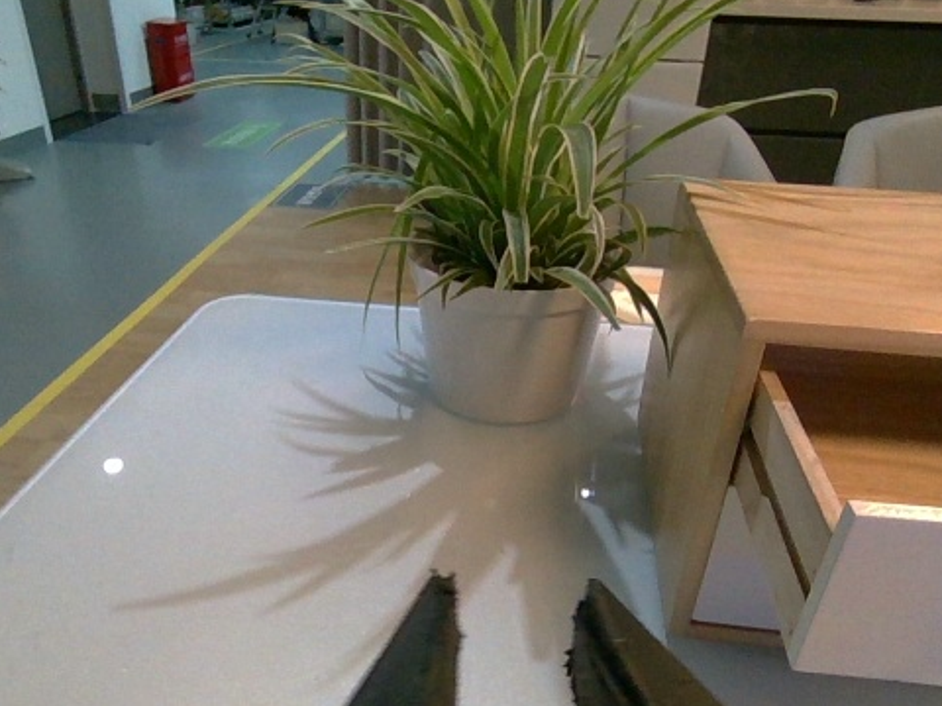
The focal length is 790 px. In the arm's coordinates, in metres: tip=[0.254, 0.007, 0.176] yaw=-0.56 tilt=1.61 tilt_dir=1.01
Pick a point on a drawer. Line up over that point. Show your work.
Drawer: pixel (929, 593)
Spot straight below the gripper: below the image
Gap right in the image ≈ 0.172 m
Gap up in the image ≈ 0.138 m
Image right, in the arm's axes = (cos(yaw), sin(yaw)) = (cos(-0.56), sin(-0.56)) = (0.847, -0.531)
Image up, in the arm's axes = (-sin(yaw), cos(yaw)) = (0.531, 0.847)
Move = gap right × image right + gap up × image up = 0.172 × (0.847, -0.531) + 0.138 × (0.531, 0.847) = (0.219, 0.026) m
Target = tip + move = (0.254, 0.007) + (0.219, 0.026) = (0.473, 0.033) m
Distance to move = √(0.219² + 0.026²) = 0.221 m
Already lined up (within 0.02 m)? 0.221 ≥ 0.02, so no
